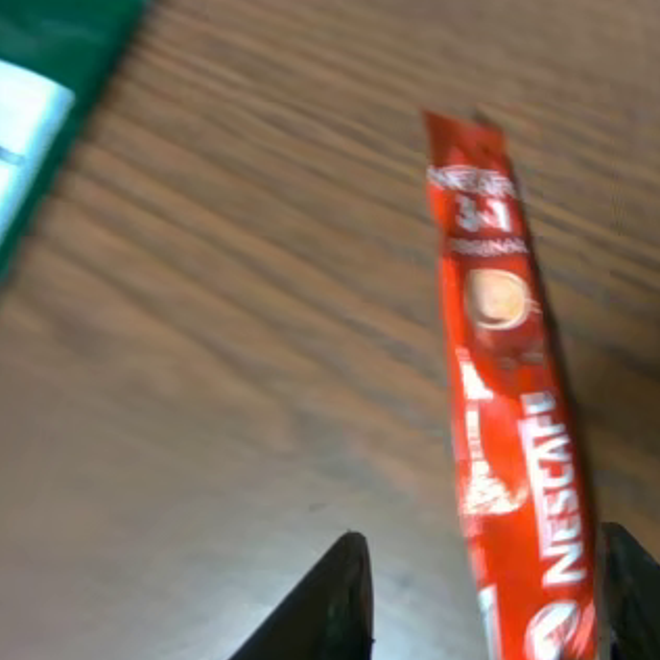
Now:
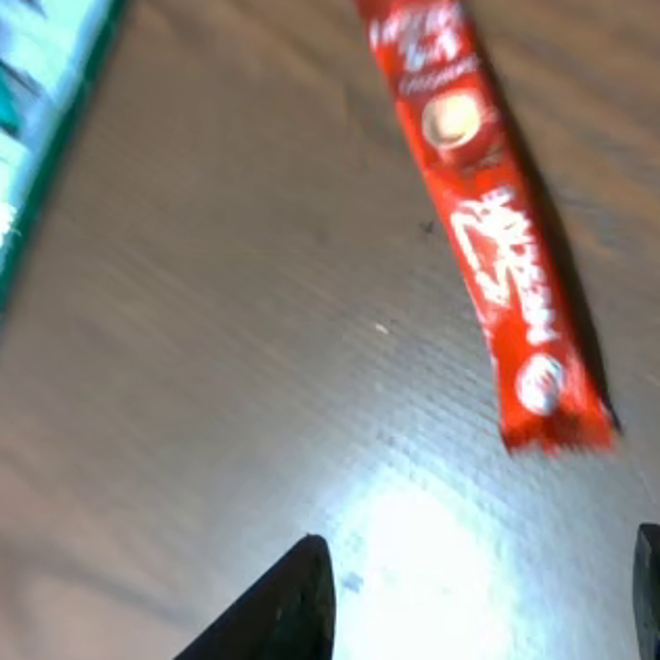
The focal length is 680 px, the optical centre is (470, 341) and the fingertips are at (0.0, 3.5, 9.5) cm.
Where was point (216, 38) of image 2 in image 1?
[112, 346]
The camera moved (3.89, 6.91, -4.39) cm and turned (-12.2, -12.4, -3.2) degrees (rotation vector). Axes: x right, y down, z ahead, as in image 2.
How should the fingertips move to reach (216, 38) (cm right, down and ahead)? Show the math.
In image 1: (112, 346)
Lens distortion: small
Corrected for the turn = (112, 346) rotated by (12.2, 12.4, 3.2) degrees = (282, 189)
Parallax in y = 189 - 38 = 151 px
Pixels from centre = 189 - 341 = -152 px
Depth = (focal length * move down - pixels from centre * move ahead) / parallax = (680 * 6.91 - (-152) * (-4.39)) / 151 = (4698.8 - 667.28) / 151 = 4031.52 / 151 = 26.7 cm
Right of the camera: about -10.1 cm
Down from the camera: about -12.0 cm
From the fingertips = (right, down, depth) - fingertips = (-10.1, -12.0, 26.7) - (0.0, 3.5, 9.5) = (-10.1, -15.5, 17.2) cm
If I closed now, would that point be between the fingertips? no
